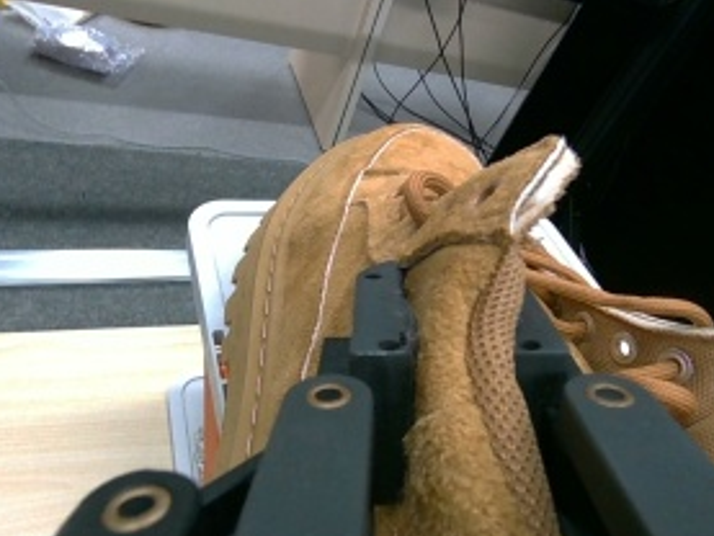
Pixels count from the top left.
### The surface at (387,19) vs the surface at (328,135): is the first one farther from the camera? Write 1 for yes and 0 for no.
0

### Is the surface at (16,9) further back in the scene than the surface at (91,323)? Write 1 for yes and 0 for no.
1

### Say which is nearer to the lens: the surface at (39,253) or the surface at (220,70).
the surface at (39,253)

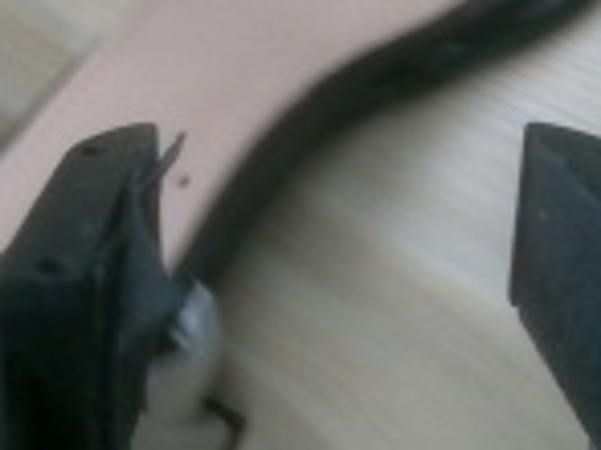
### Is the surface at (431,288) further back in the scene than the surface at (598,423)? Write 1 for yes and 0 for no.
1

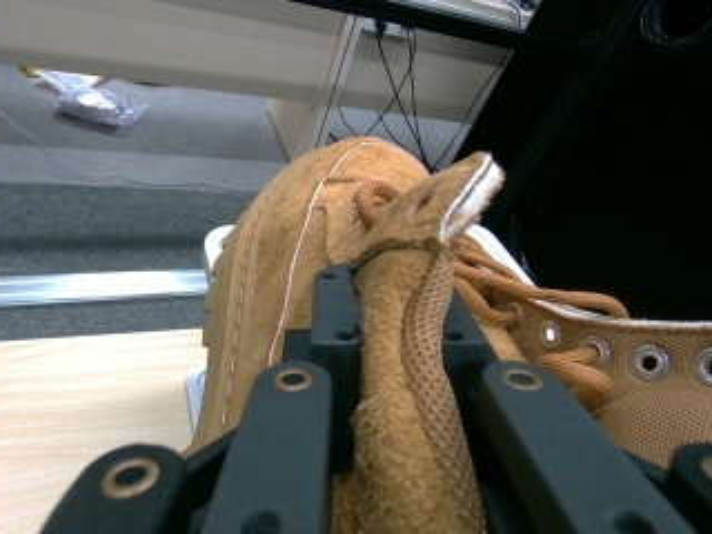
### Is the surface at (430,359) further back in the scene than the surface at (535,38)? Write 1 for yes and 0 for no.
0

